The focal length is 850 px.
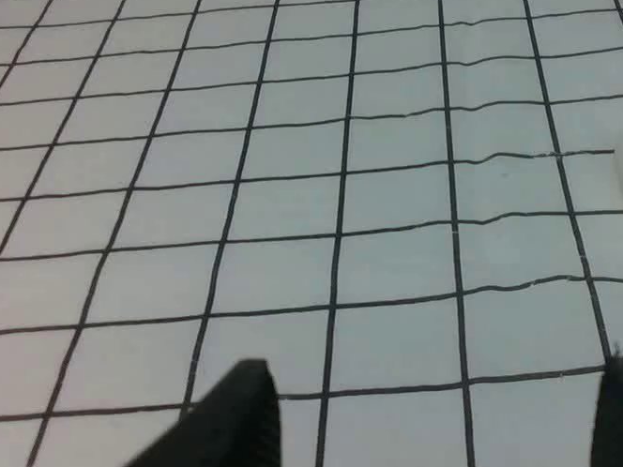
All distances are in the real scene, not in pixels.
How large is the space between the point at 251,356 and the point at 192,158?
12.4 centimetres

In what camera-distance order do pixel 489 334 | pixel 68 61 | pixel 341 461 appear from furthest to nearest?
pixel 68 61, pixel 489 334, pixel 341 461

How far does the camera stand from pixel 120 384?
1.004 ft

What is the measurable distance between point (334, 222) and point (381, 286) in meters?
0.043

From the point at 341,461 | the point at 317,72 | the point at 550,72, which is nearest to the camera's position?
the point at 341,461

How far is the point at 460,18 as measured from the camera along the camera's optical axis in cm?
45.0

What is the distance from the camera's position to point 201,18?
0.493m

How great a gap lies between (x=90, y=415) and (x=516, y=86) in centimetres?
23.6

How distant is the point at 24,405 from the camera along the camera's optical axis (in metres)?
0.308

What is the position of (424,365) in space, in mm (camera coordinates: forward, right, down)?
(287, 38, 45)

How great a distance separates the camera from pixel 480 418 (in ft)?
0.878

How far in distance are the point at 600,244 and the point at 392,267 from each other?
80 millimetres

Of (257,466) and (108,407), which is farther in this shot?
(108,407)

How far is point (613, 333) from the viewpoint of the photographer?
11.07 inches

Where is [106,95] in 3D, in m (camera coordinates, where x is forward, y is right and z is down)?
(0.448, -0.103, -0.071)

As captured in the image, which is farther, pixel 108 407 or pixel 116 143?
pixel 116 143

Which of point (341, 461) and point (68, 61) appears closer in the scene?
point (341, 461)

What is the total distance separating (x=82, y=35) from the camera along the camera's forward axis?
0.499 meters

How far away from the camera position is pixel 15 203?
39.2 cm

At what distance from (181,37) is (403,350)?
0.856 feet

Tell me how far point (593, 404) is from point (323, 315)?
3.98 inches

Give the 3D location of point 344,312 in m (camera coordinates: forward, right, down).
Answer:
(0.312, 0.012, 0.029)

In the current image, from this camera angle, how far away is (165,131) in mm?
415
